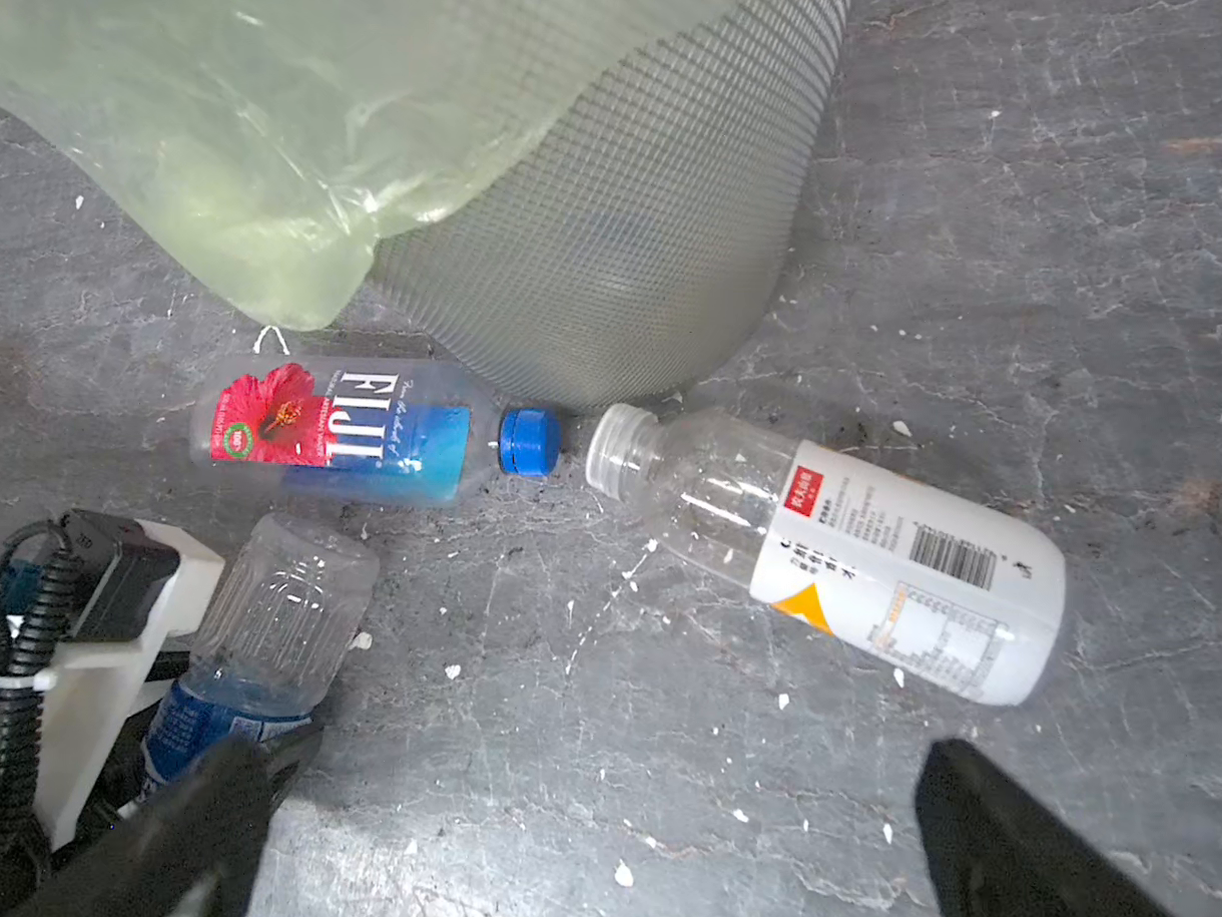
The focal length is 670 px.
Q1. Would the robot find the white label too wide for its fingers, which open to 11 centimeters? (Y/N)
A1. N

Q2. If the white label were picked up and set down at the blue cap near (530, 444), which way would it have moved across the image: left or right?
A2. Left

Q3. Which way across the photo must the blue cap near (530, 444) be dragged so that it reaches the translucent pale green bag near (255, 93)? Answer right or left.
A3. Left

Q4. in the photo, does the white label have to go down or up to get to the translucent pale green bag near (255, 93)?
A4. Up

Q5. With the camera as the reference point, is the white label closer or farther than the translucent pale green bag near (255, 93)?
A5. Farther

Q6. Is the blue cap near (530, 444) closer to the camera than the translucent pale green bag near (255, 93)? Answer closer if so, farther if not.
A6. Farther

Q7. With respect to the picture, does the blue cap near (530, 444) head down or up to reach the translucent pale green bag near (255, 93)?
A7. Up

